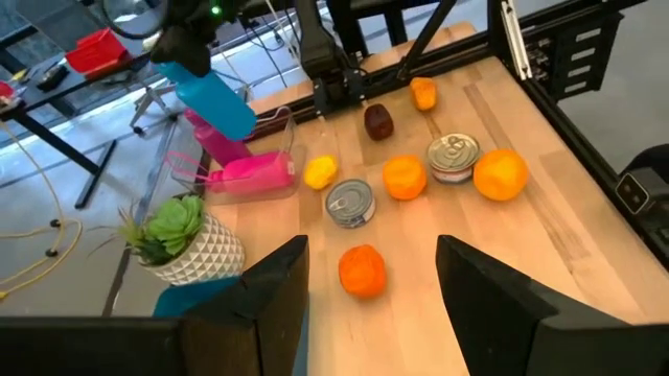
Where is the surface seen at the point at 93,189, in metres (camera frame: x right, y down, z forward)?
(-1.947, -0.009, 2.672)

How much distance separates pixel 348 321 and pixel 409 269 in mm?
120

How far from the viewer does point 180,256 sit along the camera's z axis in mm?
521

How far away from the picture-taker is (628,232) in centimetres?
45.0

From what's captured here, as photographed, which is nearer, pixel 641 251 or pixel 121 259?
pixel 641 251

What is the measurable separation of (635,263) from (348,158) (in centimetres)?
48.7

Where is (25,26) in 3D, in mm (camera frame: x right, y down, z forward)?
(-2926, -1539, 3151)

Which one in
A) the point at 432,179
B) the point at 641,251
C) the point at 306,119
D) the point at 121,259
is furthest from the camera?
the point at 121,259

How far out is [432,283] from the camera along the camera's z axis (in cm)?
49.5

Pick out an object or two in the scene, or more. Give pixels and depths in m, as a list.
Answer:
- blue bottle (214,96): 0.548 m

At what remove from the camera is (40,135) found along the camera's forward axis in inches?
96.12

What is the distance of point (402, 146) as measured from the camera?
68.8 cm

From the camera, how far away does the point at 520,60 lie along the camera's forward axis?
0.666 meters

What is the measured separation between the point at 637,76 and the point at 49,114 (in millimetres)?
4958

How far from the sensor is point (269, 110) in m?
0.890

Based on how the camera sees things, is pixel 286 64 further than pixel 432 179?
Yes

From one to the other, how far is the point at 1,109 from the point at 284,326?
9.093 feet

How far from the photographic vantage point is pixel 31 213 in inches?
108.88
